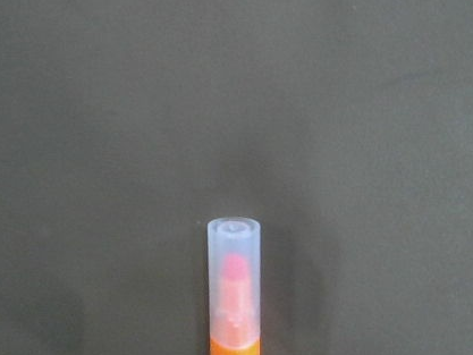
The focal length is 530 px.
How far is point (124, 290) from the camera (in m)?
0.17
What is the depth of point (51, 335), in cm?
17.5
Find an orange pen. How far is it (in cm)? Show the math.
Pixel: (235, 236)
Edge pixels: (209, 302), (259, 302)
Size in the image = 259 - 209 = 50 px
True size ~ 1.5 cm
Depth = focal length * true size / size in the image = 530 * 1.5 / 50 = 15.9 cm
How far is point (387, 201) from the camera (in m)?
0.16
